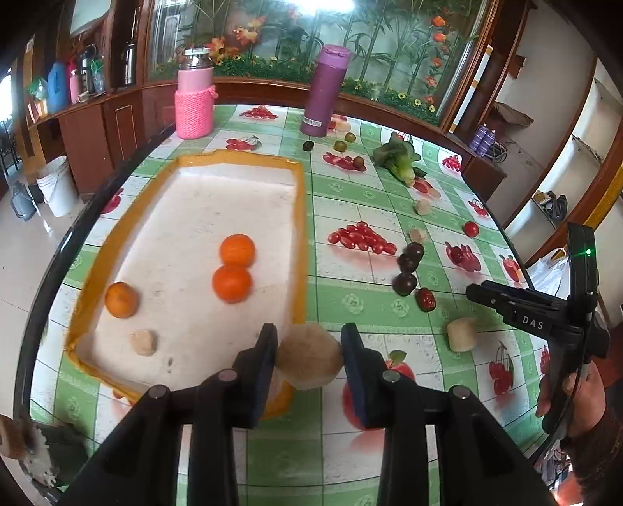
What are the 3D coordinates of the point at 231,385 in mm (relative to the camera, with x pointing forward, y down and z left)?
(69, 39, 25)

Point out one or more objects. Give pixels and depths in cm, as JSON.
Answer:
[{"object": "round tan fruit", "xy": [310, 360], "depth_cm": 10.0}, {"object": "yellow-rimmed tray", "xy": [300, 234], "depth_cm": 22.8}, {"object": "red date", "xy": [425, 300], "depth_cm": 24.4}, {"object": "pink-sleeved jar", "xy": [194, 103], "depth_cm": 31.7}, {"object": "purple bottle", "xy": [325, 92], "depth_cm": 39.3}]

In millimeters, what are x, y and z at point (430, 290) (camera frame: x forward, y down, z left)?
(275, 29, -156)

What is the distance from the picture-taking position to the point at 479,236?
406 millimetres

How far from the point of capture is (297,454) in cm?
14.2

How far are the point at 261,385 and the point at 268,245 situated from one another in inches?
7.63

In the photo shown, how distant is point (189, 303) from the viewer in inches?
7.71

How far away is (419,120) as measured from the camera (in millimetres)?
1105

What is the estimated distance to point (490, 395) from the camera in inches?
7.76

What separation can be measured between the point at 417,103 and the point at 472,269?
4.199 feet

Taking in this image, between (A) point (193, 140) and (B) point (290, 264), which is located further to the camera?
(A) point (193, 140)

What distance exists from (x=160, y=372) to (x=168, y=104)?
1377 millimetres

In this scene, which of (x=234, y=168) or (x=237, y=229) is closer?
(x=237, y=229)

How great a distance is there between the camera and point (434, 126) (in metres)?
1.13

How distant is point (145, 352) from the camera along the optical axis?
150 millimetres

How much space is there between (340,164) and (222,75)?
3.407ft

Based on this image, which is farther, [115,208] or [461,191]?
[461,191]

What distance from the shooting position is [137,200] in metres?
0.21
